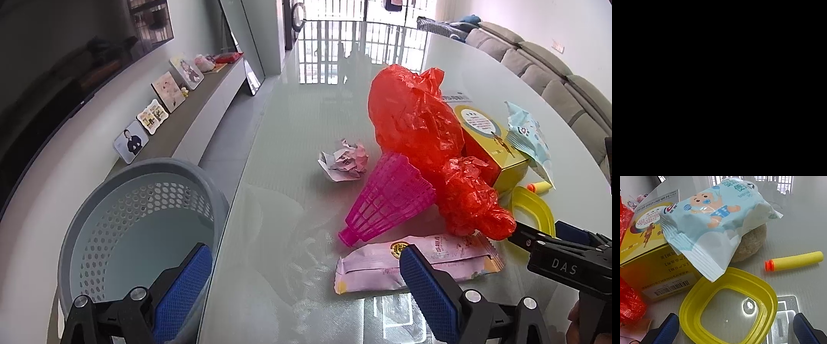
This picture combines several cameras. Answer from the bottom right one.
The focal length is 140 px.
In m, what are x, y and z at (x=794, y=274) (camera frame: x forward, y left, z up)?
(0.142, -0.077, -0.014)

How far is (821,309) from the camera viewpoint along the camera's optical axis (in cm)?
11.0

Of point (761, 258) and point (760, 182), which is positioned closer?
point (761, 258)

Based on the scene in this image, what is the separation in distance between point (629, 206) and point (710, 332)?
4.917 feet

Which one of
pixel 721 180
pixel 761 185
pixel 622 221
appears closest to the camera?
pixel 622 221

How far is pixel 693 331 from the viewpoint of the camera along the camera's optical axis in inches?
4.27

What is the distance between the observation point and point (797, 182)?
0.330 metres

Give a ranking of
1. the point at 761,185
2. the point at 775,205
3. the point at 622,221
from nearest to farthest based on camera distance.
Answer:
the point at 622,221 < the point at 775,205 < the point at 761,185

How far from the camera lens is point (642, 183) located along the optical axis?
1.412 m

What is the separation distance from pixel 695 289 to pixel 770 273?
80 mm

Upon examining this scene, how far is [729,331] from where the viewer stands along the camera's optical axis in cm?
11.2

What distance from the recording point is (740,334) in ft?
0.357

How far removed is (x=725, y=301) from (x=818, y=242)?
5.98 inches

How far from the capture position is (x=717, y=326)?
0.383 ft

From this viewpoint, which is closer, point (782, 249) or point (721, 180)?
point (782, 249)

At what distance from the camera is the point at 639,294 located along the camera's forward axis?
0.120 metres

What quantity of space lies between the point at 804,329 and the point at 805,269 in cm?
8.4

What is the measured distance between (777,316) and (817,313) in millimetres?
42

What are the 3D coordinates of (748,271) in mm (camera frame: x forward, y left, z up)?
(152, -27, -12)

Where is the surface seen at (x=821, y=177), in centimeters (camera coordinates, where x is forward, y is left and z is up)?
(39.8, -37.0, 34.9)

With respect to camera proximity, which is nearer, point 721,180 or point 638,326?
point 638,326

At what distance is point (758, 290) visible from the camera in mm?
121

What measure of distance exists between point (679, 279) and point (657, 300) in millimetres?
43
